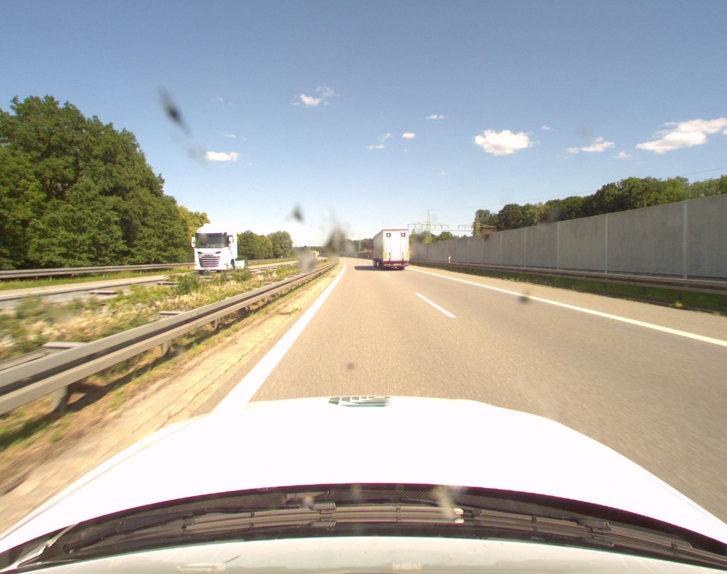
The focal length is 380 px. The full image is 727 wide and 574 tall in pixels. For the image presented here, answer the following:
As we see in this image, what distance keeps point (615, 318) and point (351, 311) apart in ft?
20.7

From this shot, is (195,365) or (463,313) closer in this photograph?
(195,365)

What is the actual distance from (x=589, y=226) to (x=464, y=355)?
15.8 meters

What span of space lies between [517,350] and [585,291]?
11.0 metres

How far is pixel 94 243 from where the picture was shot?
4265 cm

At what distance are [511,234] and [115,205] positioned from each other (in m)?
53.5

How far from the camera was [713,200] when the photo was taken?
1184 cm

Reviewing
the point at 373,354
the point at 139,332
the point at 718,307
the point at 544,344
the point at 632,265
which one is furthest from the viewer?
the point at 632,265

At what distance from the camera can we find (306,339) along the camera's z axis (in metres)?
7.07

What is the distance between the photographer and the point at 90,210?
41.7 m

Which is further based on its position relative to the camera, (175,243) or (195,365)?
(175,243)

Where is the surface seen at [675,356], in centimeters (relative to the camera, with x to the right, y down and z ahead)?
(449, 97, 571)

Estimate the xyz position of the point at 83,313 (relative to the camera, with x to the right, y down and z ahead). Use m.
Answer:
(-3.45, 0.31, 4.61)

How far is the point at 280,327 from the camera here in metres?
8.47

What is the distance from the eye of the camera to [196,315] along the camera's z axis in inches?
223

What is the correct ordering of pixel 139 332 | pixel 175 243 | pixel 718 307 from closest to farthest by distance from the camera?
1. pixel 139 332
2. pixel 718 307
3. pixel 175 243

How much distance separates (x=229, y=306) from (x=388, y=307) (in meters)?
5.33

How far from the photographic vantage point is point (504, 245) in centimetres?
2828

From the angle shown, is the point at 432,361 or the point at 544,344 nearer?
the point at 432,361

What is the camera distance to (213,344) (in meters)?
6.51

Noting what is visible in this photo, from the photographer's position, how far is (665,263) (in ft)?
45.4

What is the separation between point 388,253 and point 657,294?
80.6 ft

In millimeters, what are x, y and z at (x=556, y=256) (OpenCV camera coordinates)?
(10627, -1736, 21175)
